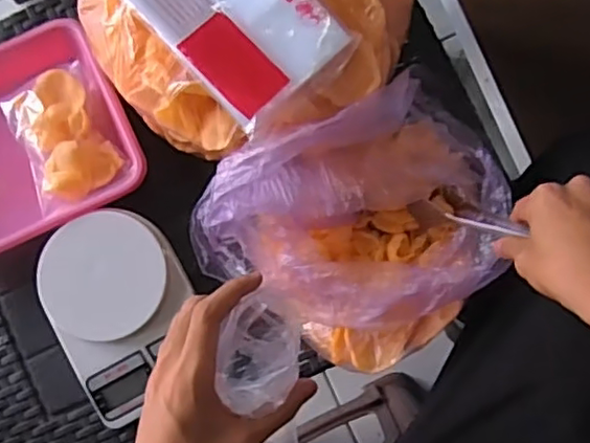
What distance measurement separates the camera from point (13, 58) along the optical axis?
621 mm

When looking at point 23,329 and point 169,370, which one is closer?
point 169,370

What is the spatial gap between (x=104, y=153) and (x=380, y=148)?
0.823ft

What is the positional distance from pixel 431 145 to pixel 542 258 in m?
0.16

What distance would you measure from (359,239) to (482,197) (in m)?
0.11

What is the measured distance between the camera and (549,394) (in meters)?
0.45

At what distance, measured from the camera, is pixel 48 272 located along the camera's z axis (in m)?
0.57

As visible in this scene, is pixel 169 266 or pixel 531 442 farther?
pixel 169 266

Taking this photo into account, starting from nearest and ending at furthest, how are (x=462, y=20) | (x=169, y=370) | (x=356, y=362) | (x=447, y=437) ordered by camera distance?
1. (x=169, y=370)
2. (x=447, y=437)
3. (x=356, y=362)
4. (x=462, y=20)

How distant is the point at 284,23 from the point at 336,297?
21.4cm

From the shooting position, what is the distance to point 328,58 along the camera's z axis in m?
0.50

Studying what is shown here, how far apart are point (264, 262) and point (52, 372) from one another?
233 mm

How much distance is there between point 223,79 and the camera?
490 mm

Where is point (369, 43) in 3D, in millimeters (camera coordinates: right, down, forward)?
(57, -135, 509)

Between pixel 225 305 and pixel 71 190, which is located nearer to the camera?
pixel 225 305

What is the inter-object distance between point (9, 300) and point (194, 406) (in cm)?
32.0

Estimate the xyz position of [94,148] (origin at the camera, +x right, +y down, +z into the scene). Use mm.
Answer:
(-184, -65, 591)

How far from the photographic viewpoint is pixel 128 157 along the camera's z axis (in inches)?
23.50

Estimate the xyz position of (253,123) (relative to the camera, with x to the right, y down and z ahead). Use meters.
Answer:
(-0.031, -0.072, 0.485)

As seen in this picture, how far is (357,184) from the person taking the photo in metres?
0.51

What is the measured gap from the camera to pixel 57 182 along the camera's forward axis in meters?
0.59

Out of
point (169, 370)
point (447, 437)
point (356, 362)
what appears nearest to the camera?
point (169, 370)

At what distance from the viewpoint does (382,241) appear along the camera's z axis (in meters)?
0.57
